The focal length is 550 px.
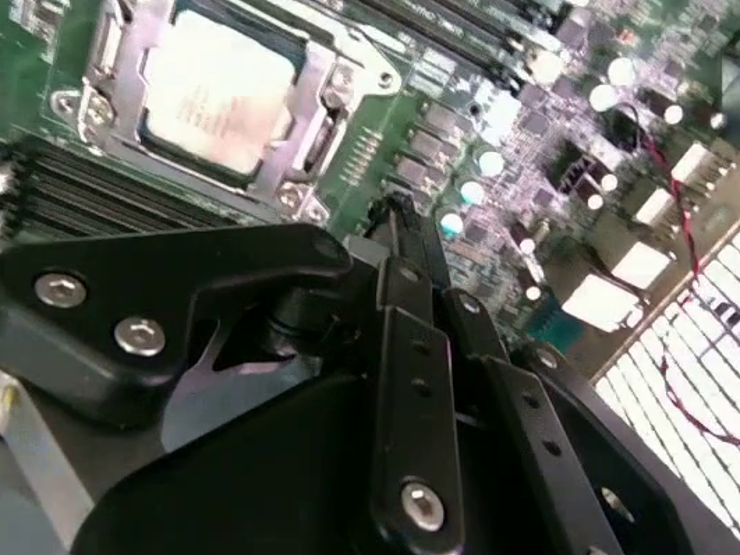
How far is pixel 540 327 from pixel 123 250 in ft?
0.622

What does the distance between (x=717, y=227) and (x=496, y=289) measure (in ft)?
0.268

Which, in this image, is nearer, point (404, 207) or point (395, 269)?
point (395, 269)

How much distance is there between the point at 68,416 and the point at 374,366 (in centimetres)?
4.4

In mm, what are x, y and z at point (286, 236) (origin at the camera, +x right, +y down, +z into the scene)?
(-17, -8, 112)

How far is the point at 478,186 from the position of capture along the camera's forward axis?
0.650ft

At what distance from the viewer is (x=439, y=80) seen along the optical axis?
0.607ft

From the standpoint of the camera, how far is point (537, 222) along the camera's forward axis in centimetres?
21.4

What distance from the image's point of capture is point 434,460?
0.072 metres

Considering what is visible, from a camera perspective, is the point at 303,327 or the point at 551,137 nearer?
the point at 303,327

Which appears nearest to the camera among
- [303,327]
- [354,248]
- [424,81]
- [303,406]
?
[303,406]

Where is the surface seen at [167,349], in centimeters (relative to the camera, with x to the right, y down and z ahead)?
(-2.7, 1.0, 7.4)

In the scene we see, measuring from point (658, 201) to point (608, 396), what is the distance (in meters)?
0.072

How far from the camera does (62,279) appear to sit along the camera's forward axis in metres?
0.075

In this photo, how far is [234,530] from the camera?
61mm

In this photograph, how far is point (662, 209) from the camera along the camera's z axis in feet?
0.640

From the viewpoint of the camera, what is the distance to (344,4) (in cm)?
17.1

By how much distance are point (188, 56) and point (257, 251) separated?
102mm

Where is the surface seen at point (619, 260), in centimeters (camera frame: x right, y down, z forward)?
(8.7, -0.6, 19.3)

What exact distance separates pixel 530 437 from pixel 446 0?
0.140 metres

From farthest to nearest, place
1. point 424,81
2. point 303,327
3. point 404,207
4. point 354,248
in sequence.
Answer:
1. point 424,81
2. point 404,207
3. point 354,248
4. point 303,327

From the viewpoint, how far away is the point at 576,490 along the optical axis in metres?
0.080

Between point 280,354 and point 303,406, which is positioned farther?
point 280,354
